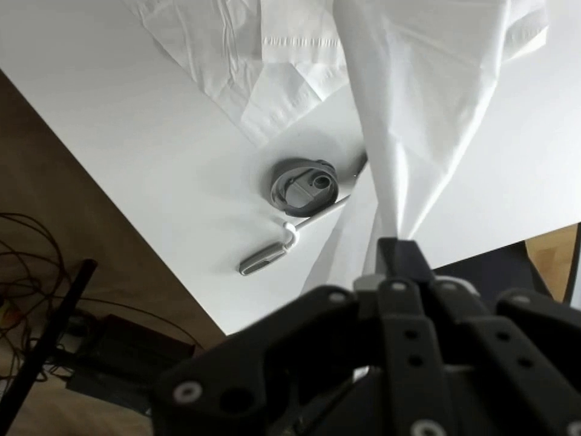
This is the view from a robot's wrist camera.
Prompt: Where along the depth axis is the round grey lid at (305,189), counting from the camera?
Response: 568 millimetres

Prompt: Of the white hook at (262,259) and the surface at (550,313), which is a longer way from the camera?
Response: the white hook at (262,259)

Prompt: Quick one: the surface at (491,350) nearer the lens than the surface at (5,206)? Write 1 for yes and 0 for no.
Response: 1

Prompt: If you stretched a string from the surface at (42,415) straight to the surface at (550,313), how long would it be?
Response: 2695 millimetres

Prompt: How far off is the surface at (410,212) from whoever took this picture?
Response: 177 millimetres

